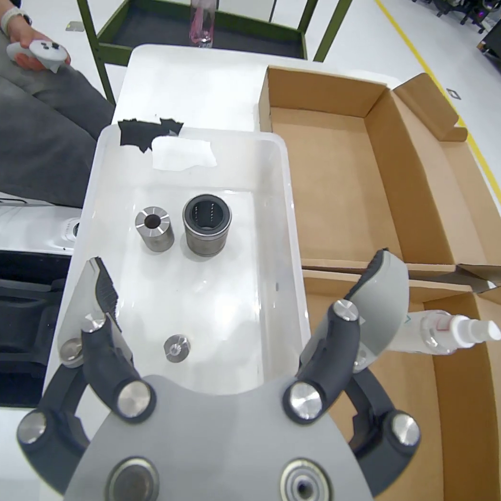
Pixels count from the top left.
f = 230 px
Question: For my lab report, what is the width of the small steel disc at pixel (176, 348), in centimetres?
Answer: 2 centimeters

Question: Let me check the distance from the small steel disc at pixel (176, 348) to the shorter slotted steel bushing at pixel (153, 229). Report lengths in centimetres.
Answer: 13 centimeters

